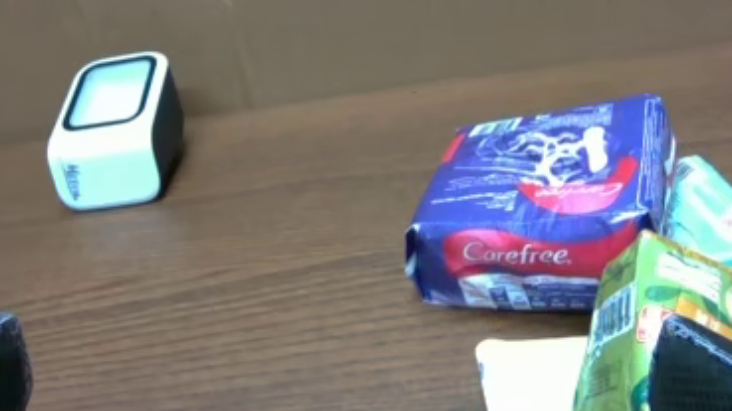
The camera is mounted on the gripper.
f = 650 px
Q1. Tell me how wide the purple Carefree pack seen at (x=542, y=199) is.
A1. 0.120 meters.

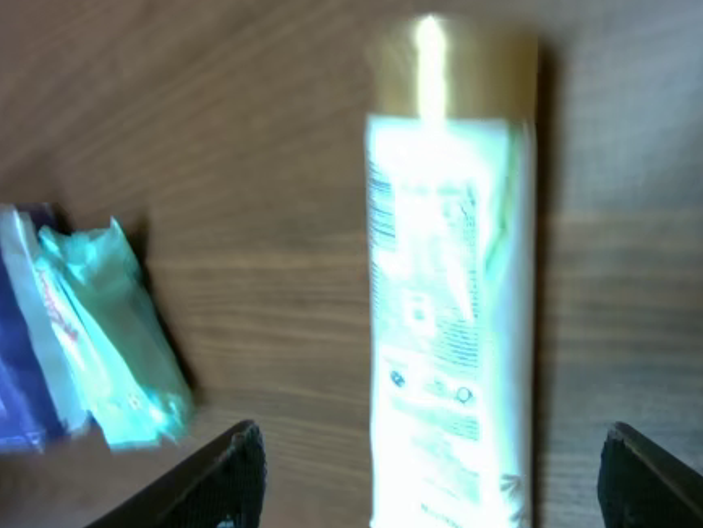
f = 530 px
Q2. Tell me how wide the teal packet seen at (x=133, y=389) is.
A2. 0.052 meters.

